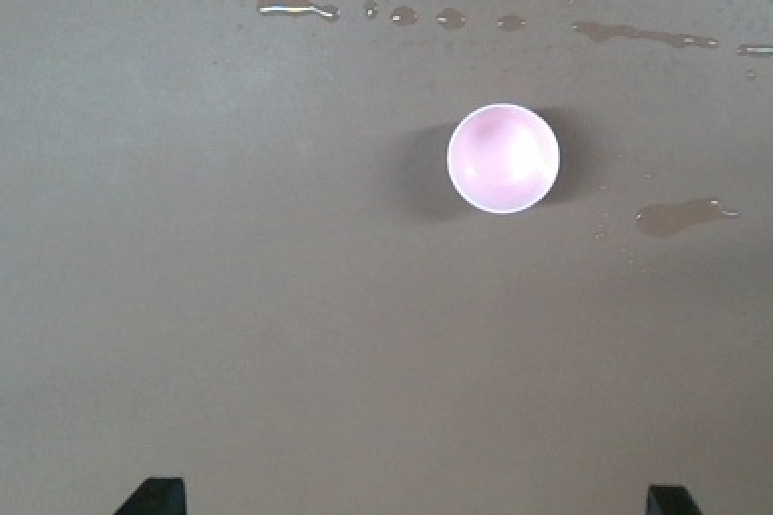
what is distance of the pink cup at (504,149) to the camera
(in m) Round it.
~0.60 m
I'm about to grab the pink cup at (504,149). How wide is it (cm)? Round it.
~8 cm
